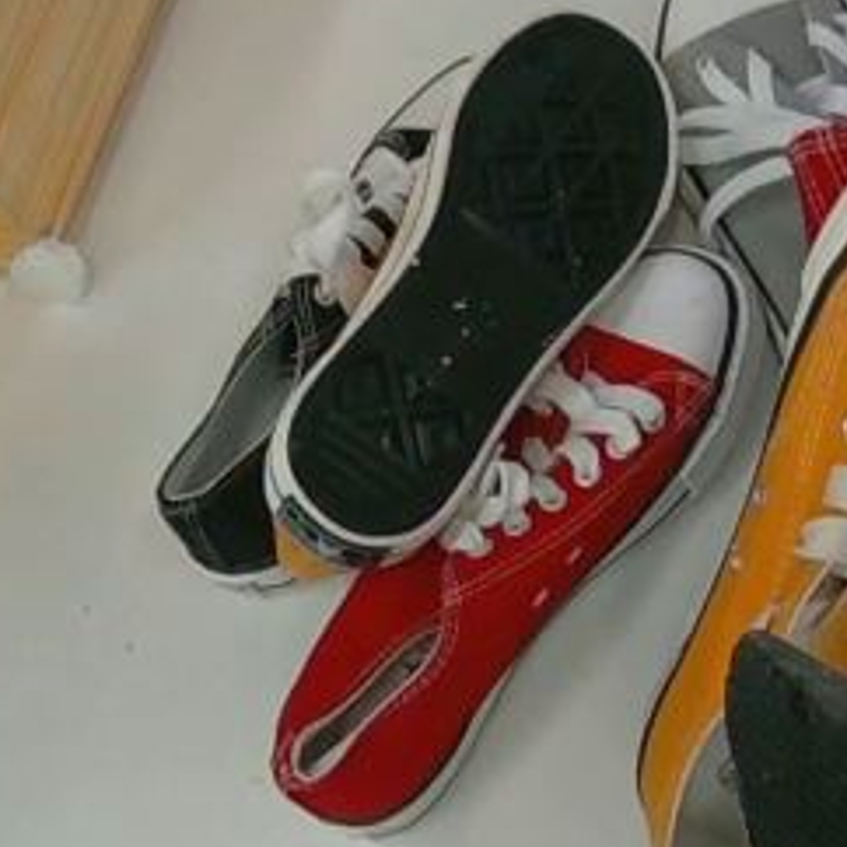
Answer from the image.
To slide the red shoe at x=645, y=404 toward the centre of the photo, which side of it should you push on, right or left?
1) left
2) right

2

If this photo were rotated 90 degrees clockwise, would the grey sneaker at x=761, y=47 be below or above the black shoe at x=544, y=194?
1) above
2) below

2

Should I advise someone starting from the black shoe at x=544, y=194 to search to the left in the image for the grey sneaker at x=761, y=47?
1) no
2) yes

1

